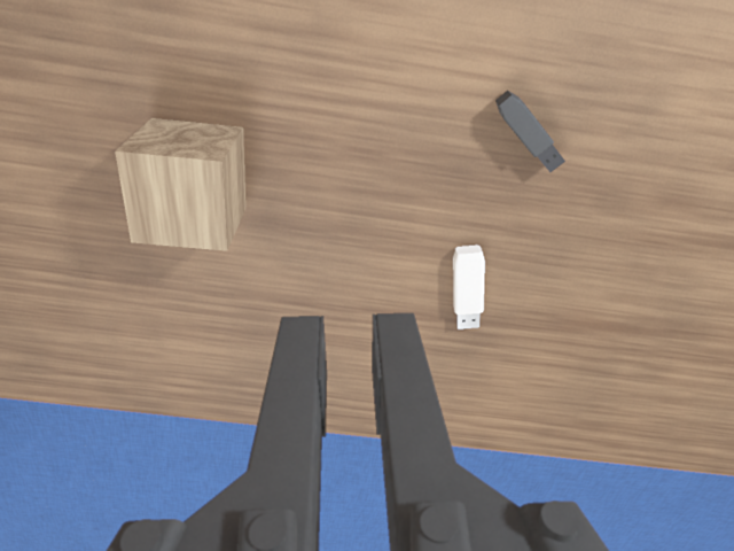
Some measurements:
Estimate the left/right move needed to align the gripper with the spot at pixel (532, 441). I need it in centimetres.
Probably 12.3cm to the right.

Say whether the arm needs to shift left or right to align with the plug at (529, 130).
Right.

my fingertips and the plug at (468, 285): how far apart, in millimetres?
Around 174mm to the plug at (468, 285).

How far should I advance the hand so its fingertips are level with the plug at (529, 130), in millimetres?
Around 134mm forward.

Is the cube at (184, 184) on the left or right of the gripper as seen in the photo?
The answer is left.

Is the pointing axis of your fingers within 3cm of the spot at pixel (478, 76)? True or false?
false

